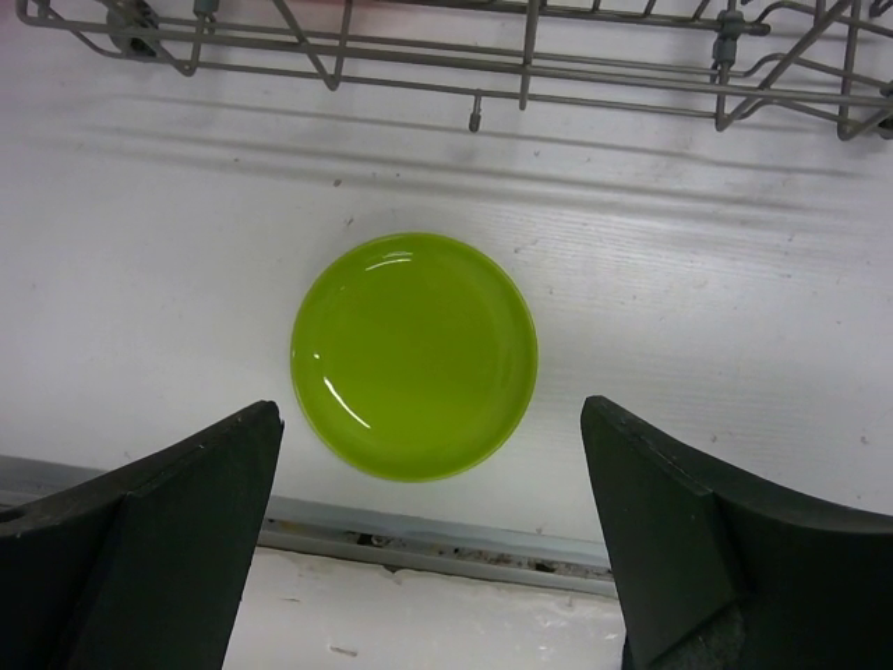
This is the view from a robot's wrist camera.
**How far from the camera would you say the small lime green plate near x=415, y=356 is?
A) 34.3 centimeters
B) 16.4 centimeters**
A)

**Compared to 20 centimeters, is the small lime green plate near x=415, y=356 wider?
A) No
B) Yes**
A)

